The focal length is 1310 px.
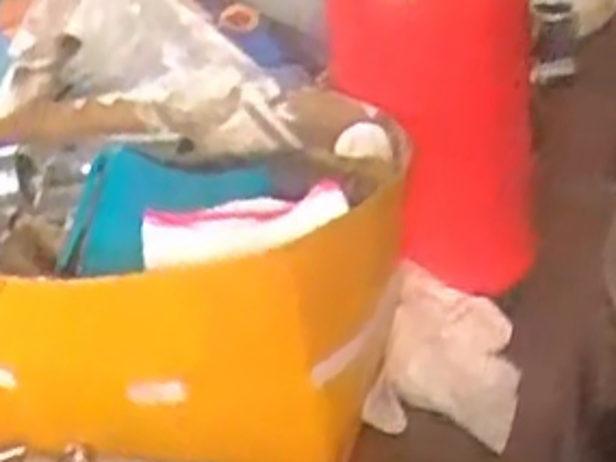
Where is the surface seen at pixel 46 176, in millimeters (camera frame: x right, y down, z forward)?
(-106, -22, 525)

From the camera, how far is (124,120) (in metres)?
0.54

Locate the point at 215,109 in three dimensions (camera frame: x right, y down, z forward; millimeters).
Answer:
(-38, -50, 538)

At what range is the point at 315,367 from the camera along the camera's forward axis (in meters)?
0.44

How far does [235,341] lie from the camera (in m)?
0.43

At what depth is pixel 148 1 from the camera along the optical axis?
21.36 inches

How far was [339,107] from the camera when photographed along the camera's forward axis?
526mm

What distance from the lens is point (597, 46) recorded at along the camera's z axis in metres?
0.84

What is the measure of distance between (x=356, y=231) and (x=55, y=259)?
0.12 m

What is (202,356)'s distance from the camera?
43.6 cm

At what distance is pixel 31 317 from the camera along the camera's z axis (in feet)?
1.42

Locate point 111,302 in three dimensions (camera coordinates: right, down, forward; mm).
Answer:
(-64, 23, 424)

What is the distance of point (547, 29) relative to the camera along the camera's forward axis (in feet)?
2.63
